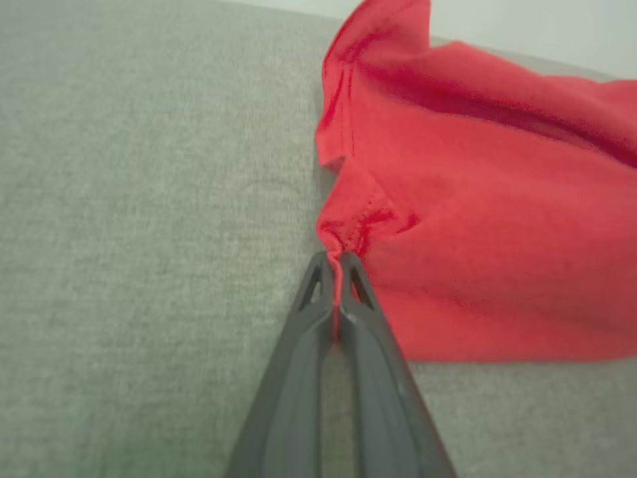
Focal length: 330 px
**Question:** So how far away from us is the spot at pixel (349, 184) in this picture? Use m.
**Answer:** About 0.119 m.

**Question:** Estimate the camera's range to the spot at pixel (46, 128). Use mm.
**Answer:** About 128 mm.

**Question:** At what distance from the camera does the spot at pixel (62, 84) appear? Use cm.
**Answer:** About 14.6 cm.

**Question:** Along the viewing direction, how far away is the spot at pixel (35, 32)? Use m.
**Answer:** About 0.173 m.

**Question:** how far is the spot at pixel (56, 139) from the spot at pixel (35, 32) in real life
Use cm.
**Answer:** About 10.5 cm.

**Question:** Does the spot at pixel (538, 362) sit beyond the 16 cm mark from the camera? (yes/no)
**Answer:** No.

